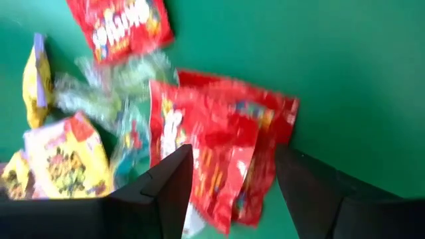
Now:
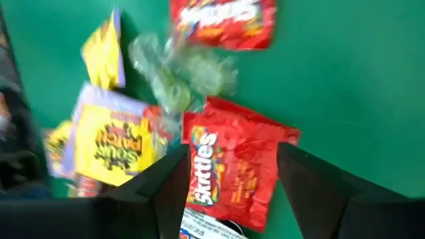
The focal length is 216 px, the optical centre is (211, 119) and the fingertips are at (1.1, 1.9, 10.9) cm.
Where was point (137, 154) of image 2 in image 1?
[82, 170]
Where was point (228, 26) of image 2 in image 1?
[134, 33]
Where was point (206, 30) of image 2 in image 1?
[116, 45]
